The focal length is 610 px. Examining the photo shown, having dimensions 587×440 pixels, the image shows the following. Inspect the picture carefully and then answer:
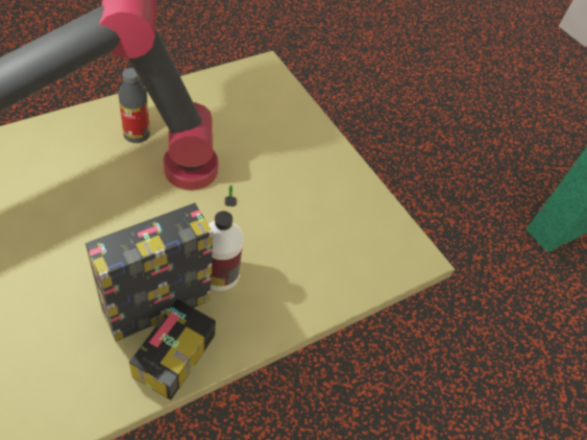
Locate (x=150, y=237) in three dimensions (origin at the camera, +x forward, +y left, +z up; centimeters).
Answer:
(87.4, 20.8, -2.5)

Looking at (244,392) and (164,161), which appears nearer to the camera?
(164,161)

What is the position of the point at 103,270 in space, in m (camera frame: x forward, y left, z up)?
(0.830, 0.264, -0.071)

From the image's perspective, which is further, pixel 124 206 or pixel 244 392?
pixel 244 392

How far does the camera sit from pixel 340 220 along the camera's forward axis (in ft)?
3.958

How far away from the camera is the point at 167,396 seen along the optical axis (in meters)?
0.939

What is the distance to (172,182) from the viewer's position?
1196mm

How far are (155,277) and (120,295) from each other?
5.8cm

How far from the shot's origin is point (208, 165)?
3.945ft

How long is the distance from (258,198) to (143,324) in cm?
35.5

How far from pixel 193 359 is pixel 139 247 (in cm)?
21.4

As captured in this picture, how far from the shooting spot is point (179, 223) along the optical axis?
895mm

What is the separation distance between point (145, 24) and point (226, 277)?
0.434m

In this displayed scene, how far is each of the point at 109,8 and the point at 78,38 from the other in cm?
6.4

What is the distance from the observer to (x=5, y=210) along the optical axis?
111.6 cm

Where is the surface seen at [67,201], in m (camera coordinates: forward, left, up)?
(1.147, 0.437, 0.035)

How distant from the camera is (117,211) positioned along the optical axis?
1.149 metres

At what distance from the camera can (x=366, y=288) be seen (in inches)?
44.07

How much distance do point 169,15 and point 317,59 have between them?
2.181ft

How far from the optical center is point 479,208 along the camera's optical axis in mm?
2110
